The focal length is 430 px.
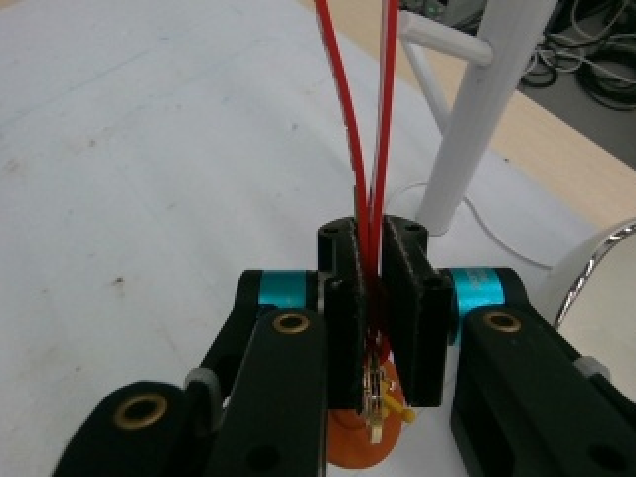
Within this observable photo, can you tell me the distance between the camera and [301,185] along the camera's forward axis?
0.931 ft

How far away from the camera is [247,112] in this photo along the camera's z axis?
0.316m

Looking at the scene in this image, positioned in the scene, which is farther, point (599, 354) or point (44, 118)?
point (44, 118)

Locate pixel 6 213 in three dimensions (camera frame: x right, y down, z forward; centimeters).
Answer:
(-20.2, -1.6, 28.2)

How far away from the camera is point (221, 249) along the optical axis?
26.4cm

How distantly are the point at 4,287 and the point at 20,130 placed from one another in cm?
12.7

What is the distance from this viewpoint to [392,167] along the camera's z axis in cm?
28.7

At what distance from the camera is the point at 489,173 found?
0.284 metres

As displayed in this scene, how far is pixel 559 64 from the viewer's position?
1.220 m

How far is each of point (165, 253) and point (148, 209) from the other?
3.6 cm

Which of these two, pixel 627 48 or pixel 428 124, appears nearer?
pixel 428 124

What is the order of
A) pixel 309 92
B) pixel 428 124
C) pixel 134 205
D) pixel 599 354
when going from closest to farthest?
1. pixel 599 354
2. pixel 134 205
3. pixel 428 124
4. pixel 309 92

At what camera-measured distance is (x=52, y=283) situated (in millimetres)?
257

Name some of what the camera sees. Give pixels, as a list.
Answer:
- lanyard (384, 130)

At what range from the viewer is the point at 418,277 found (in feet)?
0.267

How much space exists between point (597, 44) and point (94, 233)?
1.450 m

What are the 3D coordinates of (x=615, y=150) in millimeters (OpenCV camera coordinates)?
(755, -225, 1080)

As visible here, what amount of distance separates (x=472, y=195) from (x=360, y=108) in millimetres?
103
